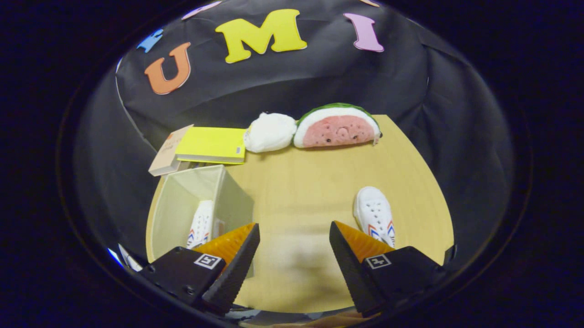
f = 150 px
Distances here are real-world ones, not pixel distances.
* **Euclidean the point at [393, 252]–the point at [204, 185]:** 0.389 metres
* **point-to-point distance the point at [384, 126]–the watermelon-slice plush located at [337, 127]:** 0.328 metres
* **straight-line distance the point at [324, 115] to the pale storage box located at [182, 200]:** 0.506 metres
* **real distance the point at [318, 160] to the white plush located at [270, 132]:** 0.177 metres
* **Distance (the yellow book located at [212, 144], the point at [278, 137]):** 0.244 metres
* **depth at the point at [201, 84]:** 0.434 metres
